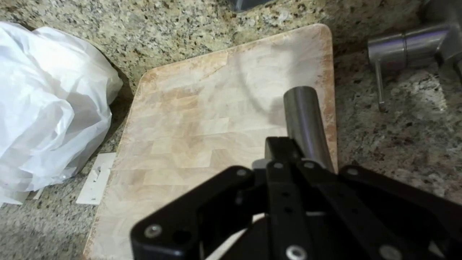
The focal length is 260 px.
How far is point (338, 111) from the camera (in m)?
0.379
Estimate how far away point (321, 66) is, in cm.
34.9
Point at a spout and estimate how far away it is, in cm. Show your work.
Pixel: (305, 115)
Opposite edges: (287, 135), (323, 127)
Size in the image = √((323 − 287)² + (135 − 127)²) = 37 px
Actual size ≈ 2.3 cm
Distance = focal length × actual size ÷ size in the image = 260 × 2.3 ÷ 37 = 16.2 cm
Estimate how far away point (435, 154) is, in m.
0.295
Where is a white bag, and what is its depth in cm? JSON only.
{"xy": [54, 105], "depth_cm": 46.0}
